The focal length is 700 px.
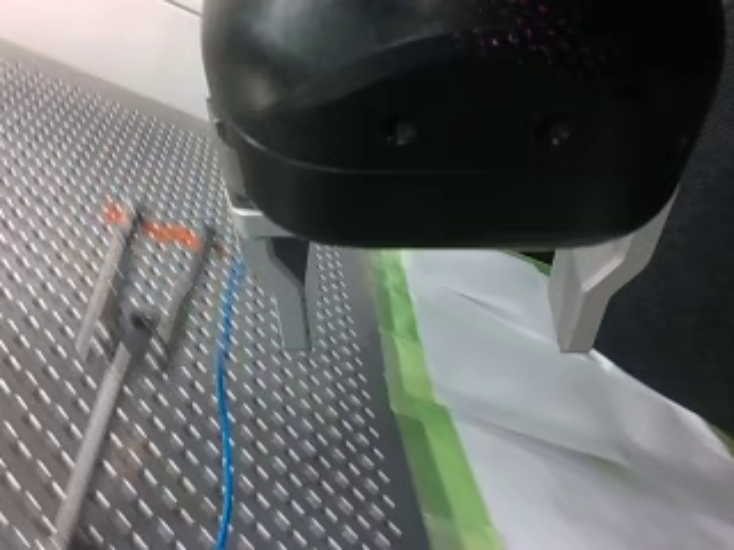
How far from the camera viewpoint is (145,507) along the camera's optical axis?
13.38 inches

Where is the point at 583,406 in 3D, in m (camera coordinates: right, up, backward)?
(0.209, -0.127, -0.665)

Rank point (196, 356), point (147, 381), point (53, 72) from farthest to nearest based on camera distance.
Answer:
point (53, 72) > point (196, 356) > point (147, 381)

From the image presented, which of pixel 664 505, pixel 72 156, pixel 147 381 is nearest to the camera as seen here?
pixel 147 381

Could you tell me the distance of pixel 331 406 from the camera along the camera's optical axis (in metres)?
0.474

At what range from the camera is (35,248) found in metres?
0.485

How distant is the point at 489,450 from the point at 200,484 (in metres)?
0.232

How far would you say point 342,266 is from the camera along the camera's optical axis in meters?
0.680

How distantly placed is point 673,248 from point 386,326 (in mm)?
409

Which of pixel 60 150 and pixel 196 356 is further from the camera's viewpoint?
pixel 60 150

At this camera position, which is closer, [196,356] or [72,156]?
[196,356]

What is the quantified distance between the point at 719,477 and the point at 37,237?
639 mm

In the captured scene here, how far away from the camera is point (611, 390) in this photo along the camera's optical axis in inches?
29.17

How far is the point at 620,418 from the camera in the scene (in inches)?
27.34

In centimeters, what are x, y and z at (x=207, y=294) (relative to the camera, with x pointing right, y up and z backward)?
(-12.0, -1.5, -52.9)

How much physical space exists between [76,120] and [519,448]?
1.704 ft

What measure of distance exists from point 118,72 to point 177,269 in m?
0.603

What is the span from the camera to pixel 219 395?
1.419ft

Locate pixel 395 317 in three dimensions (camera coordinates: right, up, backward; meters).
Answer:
(0.026, -0.039, -0.635)

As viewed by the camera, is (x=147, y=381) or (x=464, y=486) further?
(x=464, y=486)

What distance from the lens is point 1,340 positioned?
1.298 feet

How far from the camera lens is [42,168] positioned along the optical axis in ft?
1.914

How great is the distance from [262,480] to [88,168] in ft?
1.186
